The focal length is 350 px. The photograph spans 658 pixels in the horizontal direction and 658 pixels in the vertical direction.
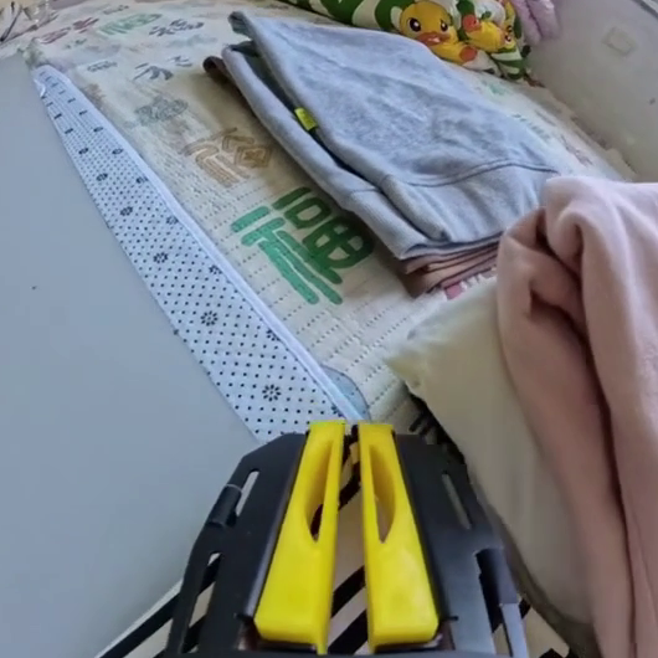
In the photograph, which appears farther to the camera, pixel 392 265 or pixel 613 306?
pixel 392 265

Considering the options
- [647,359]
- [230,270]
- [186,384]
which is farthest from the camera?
[230,270]

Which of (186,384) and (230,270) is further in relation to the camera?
(230,270)

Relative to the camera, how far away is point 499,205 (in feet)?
1.17

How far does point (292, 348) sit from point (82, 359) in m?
0.15

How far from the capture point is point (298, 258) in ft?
1.01

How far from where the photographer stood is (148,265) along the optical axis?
0.27 metres

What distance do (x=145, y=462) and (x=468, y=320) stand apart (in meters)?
0.20

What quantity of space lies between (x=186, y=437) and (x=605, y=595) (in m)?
0.29

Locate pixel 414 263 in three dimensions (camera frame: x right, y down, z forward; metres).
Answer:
(0.076, -0.062, 0.317)

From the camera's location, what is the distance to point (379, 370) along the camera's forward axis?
0.27 m

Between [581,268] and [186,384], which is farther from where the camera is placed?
[186,384]

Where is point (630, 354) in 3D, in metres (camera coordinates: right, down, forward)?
(0.134, 0.003, 0.121)

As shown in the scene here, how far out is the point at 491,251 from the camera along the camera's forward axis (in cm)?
33.7

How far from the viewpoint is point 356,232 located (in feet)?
1.11

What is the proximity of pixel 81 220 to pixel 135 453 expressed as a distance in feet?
0.75

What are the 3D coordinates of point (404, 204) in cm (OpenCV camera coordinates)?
(6.7, -11.8, 31.5)

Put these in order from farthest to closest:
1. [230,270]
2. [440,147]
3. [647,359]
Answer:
[440,147]
[230,270]
[647,359]

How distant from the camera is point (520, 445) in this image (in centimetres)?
16.2

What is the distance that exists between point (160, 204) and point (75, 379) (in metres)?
0.18

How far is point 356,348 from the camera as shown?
0.28 metres

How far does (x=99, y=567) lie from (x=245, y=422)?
13.0cm

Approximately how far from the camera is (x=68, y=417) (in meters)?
0.19
